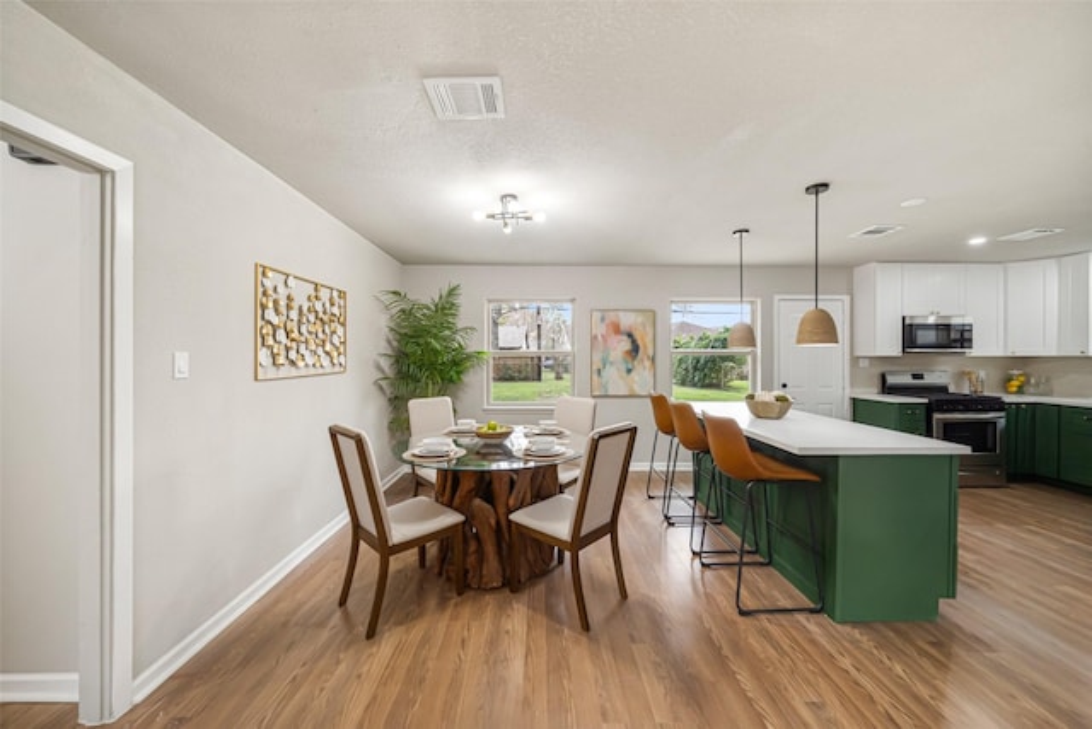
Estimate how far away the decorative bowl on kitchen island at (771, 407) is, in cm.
302.7
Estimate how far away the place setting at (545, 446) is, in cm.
243.3
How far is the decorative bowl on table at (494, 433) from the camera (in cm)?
266.0
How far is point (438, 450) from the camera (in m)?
2.395
